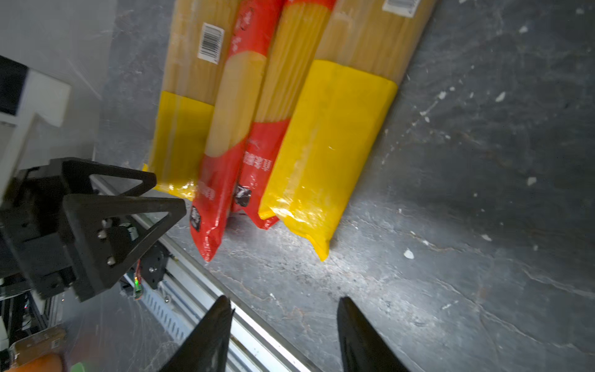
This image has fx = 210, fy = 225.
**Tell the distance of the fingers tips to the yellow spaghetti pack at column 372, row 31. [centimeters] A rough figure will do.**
20 centimeters

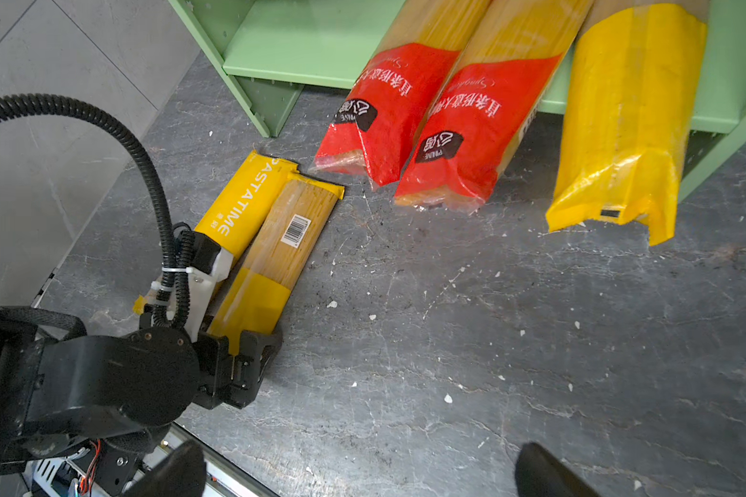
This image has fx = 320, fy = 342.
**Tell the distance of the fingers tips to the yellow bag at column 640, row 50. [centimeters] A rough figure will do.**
29 centimeters

